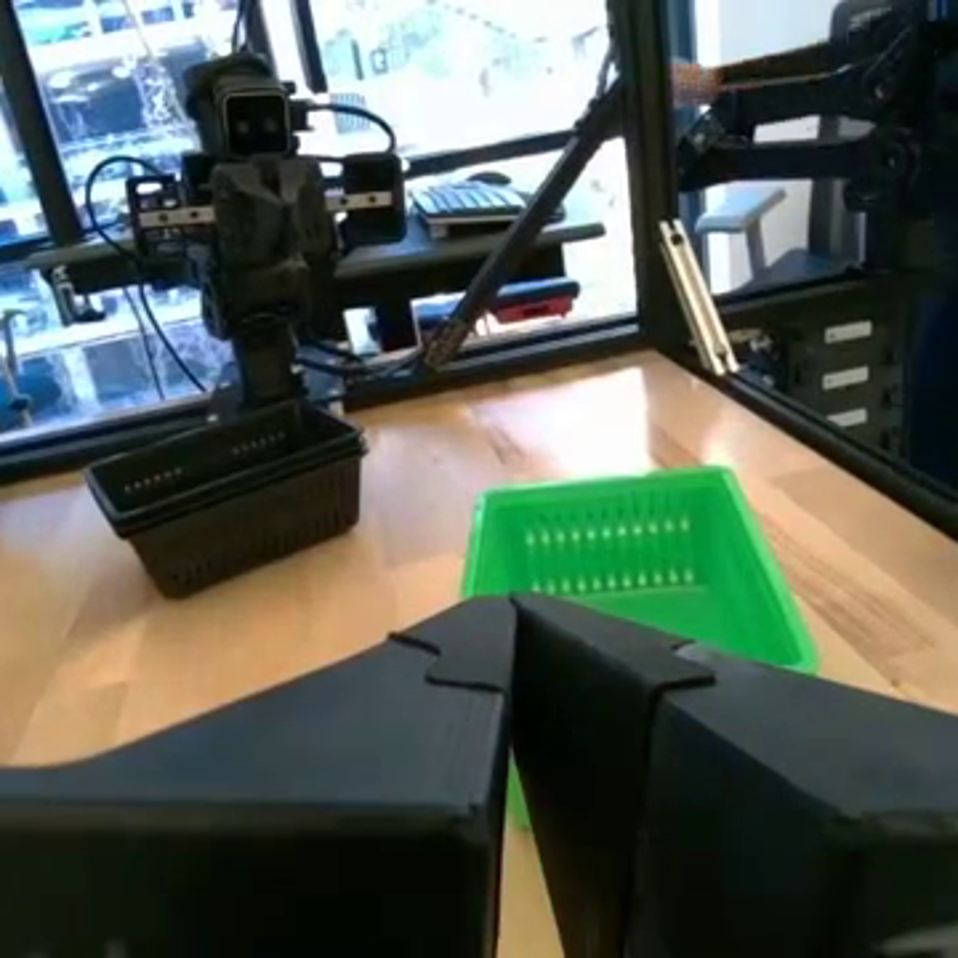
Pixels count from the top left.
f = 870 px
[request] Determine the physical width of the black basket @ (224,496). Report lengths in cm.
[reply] Somewhere near 15.1 centimetres.
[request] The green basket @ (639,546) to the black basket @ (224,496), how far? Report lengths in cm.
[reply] Roughly 24.3 centimetres in a straight line.
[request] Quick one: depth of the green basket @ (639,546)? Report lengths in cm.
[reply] Somewhere near 40.9 centimetres.
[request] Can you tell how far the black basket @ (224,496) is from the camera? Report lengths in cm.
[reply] I'd estimate 50.9 centimetres.
